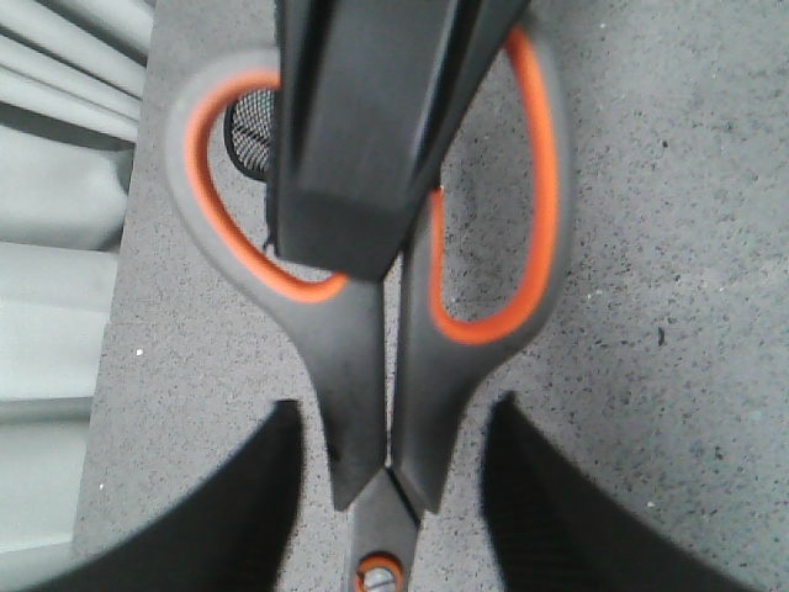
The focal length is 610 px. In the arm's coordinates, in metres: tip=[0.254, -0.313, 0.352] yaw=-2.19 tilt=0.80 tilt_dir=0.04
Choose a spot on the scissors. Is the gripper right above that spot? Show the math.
Scissors: at (333, 315)
Spot straight below the gripper: (393, 444)
Error right in the picture ≈ -0.003 m
Error up in the picture ≈ 0.021 m
Picture right, in the arm's axes = (cos(yaw), sin(yaw)) = (cos(-2.19), sin(-2.19)) = (-0.580, -0.814)
Picture up, in the arm's axes = (-sin(yaw), cos(yaw)) = (0.814, -0.580)
Move = error right × picture right + error up × picture up = -0.003 × (-0.580, -0.814) + 0.021 × (0.814, -0.580) = (0.019, -0.010) m
Goal = tip + move = (0.254, -0.313) + (0.019, -0.010) = (0.273, -0.323) m
Length of the move = √(0.019² + (-0.010)²) = 0.021 m
Lined up (within 0.02 m)? 0.021 ≥ 0.02, so no
